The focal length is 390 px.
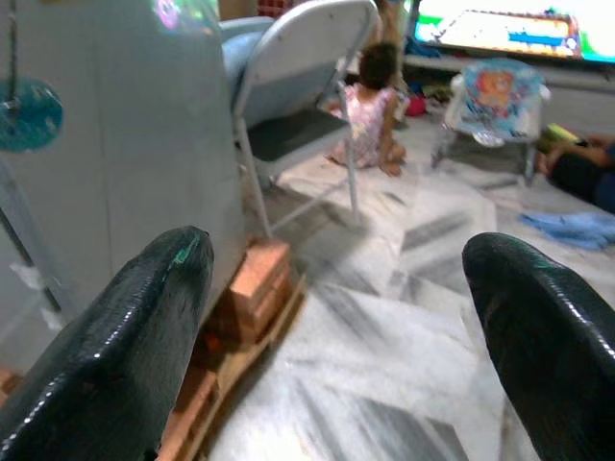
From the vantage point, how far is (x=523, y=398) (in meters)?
0.08

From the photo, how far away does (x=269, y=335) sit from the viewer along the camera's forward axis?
0.92 m

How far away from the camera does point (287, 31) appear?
77.7cm

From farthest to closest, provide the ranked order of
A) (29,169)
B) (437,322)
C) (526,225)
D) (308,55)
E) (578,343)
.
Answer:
(526,225) > (437,322) > (308,55) > (29,169) > (578,343)

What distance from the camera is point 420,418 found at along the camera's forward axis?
851mm

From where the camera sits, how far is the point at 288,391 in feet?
2.91

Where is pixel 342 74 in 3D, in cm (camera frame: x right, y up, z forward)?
(10.0, 43.8, 111.1)

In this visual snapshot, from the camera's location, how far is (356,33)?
98.2 centimetres

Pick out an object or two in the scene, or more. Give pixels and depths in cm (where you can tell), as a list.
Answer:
- folding chair (300,50): 86.1 cm
- small child (370,105)
- baby bouncer (490,91)
- blue cloth (576,228)

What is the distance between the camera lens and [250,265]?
93.6 centimetres

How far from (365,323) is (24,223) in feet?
2.71

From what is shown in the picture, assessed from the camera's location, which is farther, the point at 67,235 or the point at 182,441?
the point at 182,441

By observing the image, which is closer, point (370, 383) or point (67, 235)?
point (67, 235)

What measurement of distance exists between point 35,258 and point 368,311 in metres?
0.82

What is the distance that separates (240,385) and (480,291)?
2.937 ft

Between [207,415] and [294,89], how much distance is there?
2.619 ft

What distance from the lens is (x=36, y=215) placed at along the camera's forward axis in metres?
0.39

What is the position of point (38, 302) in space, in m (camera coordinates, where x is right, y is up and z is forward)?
(-0.321, -0.090, 0.459)
